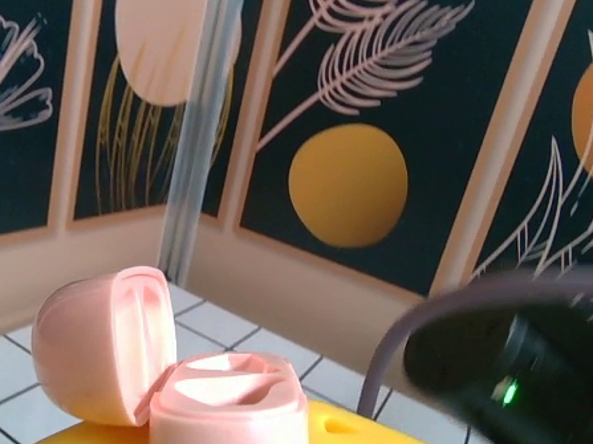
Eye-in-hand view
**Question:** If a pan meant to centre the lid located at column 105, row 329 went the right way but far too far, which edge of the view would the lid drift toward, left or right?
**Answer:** right

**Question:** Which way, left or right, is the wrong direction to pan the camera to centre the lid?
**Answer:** right

